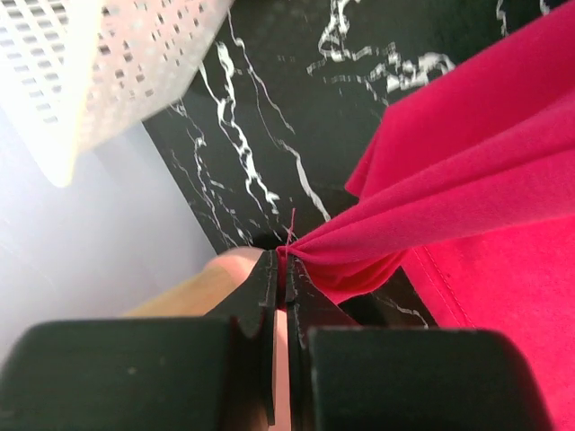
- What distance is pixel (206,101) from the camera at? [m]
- 0.256 meters
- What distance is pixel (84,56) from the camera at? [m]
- 0.125 meters
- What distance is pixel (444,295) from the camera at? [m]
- 0.178 meters
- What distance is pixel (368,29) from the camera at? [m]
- 0.157 meters
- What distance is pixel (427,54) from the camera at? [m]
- 0.145 meters
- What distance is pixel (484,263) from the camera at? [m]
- 0.159 meters
